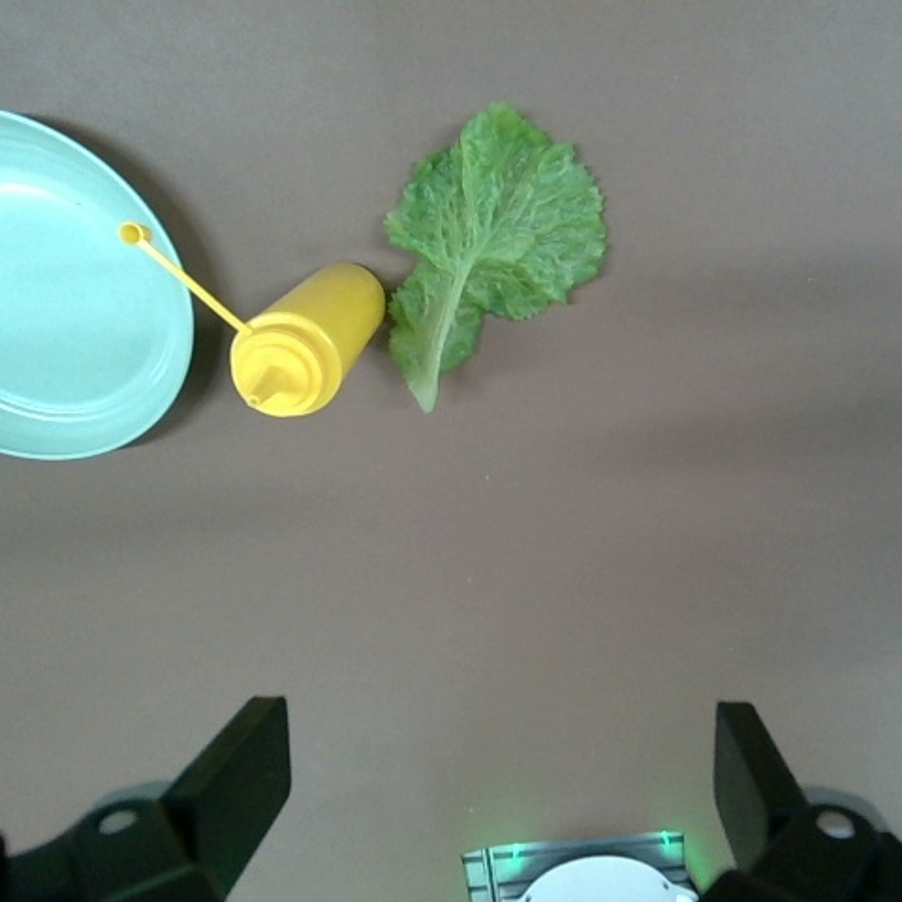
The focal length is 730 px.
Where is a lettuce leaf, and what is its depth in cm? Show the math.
Location: (500, 211)
Endpoints: (391, 311), (578, 163)
Apparent size = √((578 − 391)² + (311 − 163)²) = 238 px
Physical size ≈ 13.8 cm
Distance from the camera = focal length × physical size / apparent size = 730 × 13.8 / 238 = 42.3 cm
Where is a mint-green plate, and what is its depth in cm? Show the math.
Location: (70, 327)
Endpoints: (72, 141), (72, 457)
Apparent size = 457 − 141 = 316 px
Physical size ≈ 18.5 cm
Distance from the camera = focal length × physical size / apparent size = 730 × 18.5 / 316 = 42.7 cm
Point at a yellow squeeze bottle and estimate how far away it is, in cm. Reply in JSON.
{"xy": [295, 352], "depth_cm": 30.4}
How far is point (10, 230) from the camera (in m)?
0.413
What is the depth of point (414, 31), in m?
0.389
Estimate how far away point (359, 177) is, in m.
0.417
